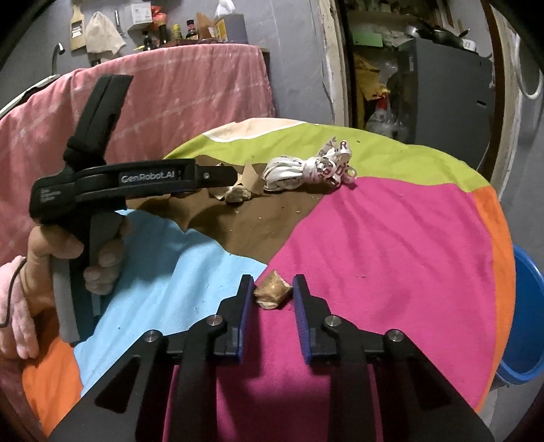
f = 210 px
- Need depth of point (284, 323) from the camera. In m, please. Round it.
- 0.10 meters from the camera.
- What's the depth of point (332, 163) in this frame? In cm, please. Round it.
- It's 18 centimeters away.
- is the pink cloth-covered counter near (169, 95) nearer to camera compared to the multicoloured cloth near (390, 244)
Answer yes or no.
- No.
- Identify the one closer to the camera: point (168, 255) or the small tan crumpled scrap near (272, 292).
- The small tan crumpled scrap near (272, 292) is closer to the camera.
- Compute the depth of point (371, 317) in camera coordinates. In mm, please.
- Estimated at 98 millimeters.
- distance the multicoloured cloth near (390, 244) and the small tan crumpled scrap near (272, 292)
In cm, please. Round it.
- It's about 9 centimeters.
